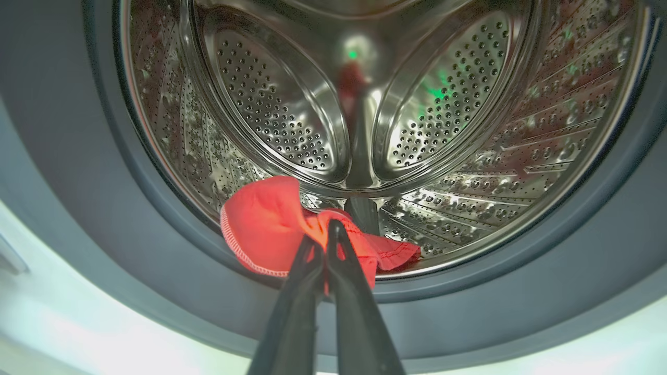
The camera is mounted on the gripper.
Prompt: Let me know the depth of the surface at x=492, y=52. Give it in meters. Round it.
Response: 0.36

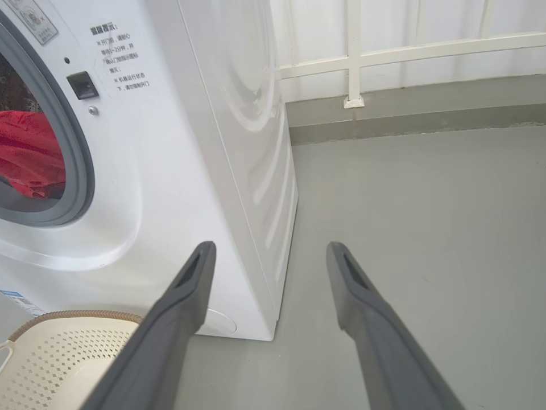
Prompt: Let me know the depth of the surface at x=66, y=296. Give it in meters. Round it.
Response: 0.49

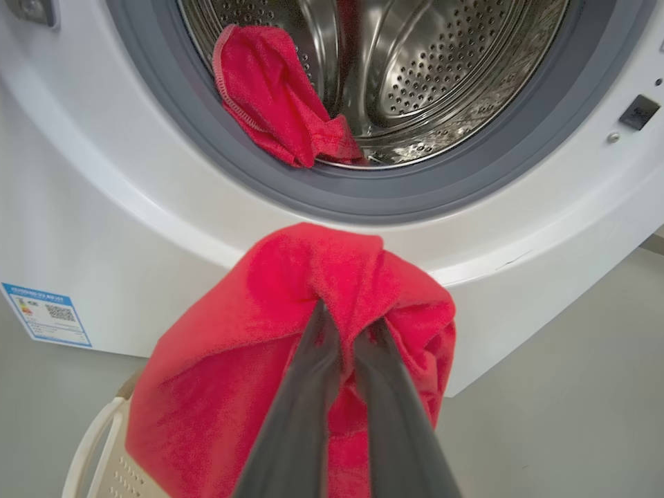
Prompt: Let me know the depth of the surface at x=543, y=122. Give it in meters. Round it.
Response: 0.24

